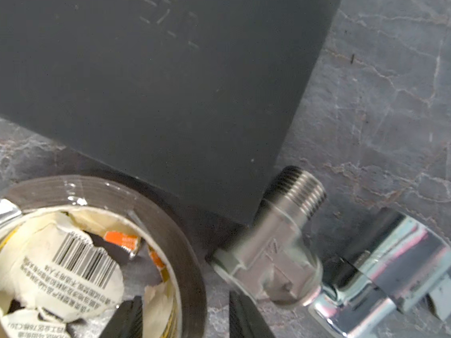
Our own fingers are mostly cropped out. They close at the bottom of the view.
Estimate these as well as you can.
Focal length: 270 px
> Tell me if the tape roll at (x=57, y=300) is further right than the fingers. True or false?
False
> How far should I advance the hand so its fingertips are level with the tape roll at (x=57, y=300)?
Estimated 1.1 centimetres.
